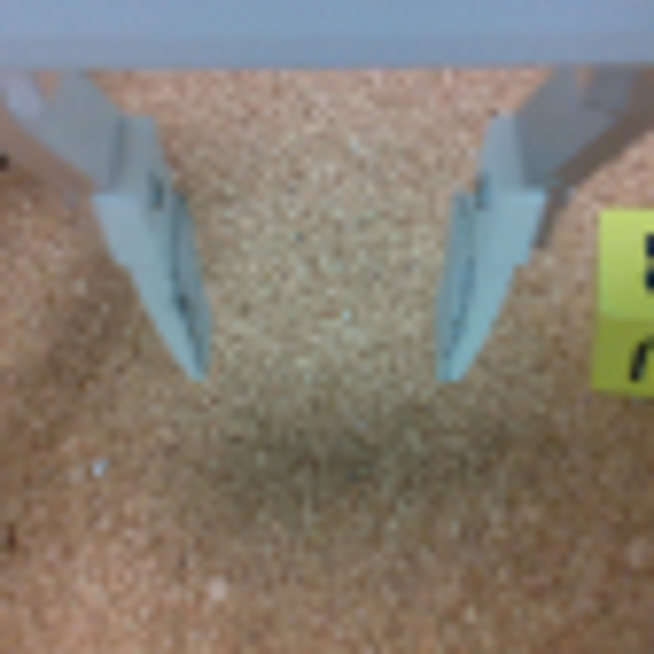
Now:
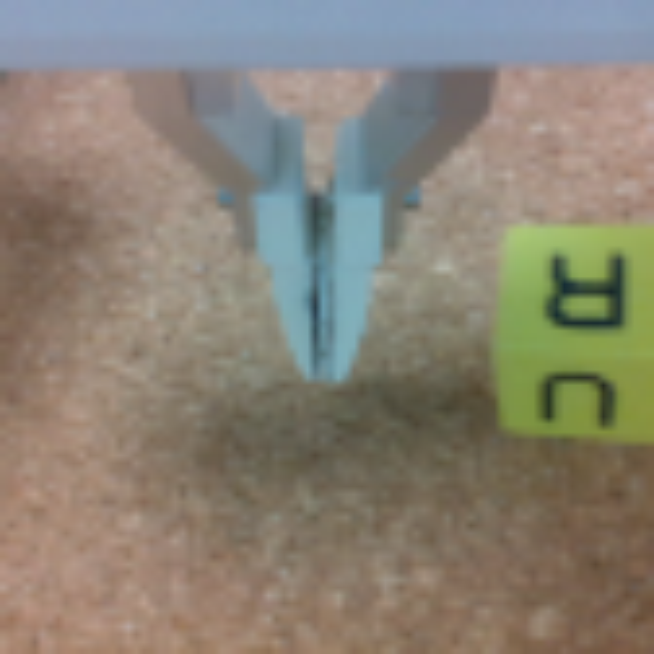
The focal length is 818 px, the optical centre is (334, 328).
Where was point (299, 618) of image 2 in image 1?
[420, 542]
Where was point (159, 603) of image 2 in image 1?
[293, 529]
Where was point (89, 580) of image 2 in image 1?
[227, 509]
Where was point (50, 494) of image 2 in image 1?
[181, 436]
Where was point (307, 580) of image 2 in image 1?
[424, 510]
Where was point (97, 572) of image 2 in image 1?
[234, 502]
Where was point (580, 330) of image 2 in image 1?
out of view
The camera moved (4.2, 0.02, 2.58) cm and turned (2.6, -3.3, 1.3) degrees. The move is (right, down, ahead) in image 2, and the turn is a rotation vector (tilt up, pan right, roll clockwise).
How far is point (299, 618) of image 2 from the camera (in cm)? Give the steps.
Match in image 1: (420, 542)
Lens distortion: small
With the camera's turn undone = (420, 542) rotated by (-2.6, 3.3, -1.3) degrees = (475, 581)
Disparity in x = 475 - 299 = 176 px
Pixels from centre = 475 - 334 = 141 px
Depth = (focal length * move right - pixels from centre * move ahead) / disparity = (818 * 4.2 - 141 * 2.58) / 176 = (3435.6 - 363.78) / 176 = 3071.82 / 176 = 17.5 cm
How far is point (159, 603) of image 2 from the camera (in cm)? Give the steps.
Match in image 1: (293, 529)
Lens distortion: small
With the camera's turn undone = (293, 529) rotated by (-2.6, 3.3, -1.3) degrees = (345, 569)
Disparity in x = 345 - 159 = 186 px
Pixels from centre = 345 - 334 = 11 px
Depth = (focal length * move right - pixels from centre * move ahead) / disparity = (818 * 4.2 - 11 * 2.58) / 186 = (3435.6 - 28.38) / 186 = 3407.22 / 186 = 18.3 cm
